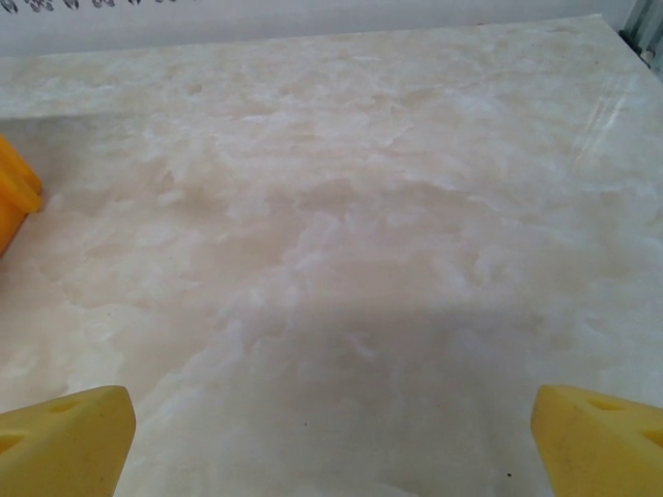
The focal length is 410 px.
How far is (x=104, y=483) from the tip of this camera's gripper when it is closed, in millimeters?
50

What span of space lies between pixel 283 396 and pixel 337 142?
0.18 meters

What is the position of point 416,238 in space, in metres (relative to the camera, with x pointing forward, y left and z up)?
(0.231, -0.048, 0.008)

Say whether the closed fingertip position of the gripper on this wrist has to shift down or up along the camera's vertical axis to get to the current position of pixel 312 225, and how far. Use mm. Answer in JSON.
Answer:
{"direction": "up", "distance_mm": 52}

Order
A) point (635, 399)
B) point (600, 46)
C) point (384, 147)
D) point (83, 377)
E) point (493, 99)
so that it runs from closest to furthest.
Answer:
point (635, 399) → point (83, 377) → point (384, 147) → point (493, 99) → point (600, 46)

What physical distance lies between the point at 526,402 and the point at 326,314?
0.10 metres

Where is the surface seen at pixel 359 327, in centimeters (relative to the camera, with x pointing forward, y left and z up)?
(20.0, -1.4, -3.7)

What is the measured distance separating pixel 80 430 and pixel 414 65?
353mm

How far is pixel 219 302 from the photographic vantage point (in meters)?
0.21

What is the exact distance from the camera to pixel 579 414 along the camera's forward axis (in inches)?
3.05

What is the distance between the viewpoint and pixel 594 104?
29.9 cm

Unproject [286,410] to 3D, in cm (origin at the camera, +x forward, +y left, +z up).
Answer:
(17.8, 2.0, -6.9)

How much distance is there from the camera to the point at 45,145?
31.0 cm

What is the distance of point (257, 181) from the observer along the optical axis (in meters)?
0.27

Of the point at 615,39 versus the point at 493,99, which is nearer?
the point at 493,99

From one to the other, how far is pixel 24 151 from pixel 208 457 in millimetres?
281

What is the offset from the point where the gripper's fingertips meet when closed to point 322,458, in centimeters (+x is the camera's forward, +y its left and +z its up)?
(7.2, 0.4, -4.9)

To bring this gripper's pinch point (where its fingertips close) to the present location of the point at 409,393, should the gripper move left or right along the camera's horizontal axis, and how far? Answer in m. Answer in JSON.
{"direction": "right", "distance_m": 0.034}

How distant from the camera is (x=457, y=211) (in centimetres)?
24.2

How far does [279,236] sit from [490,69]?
23.7cm

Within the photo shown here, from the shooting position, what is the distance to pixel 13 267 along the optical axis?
0.779 ft

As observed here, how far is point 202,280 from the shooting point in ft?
0.73

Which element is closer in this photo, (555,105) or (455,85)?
(555,105)

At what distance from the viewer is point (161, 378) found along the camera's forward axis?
19.1cm

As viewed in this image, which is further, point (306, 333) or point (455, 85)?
point (455, 85)

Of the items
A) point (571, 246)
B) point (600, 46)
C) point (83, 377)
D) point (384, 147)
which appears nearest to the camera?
point (83, 377)

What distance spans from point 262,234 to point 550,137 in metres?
0.21
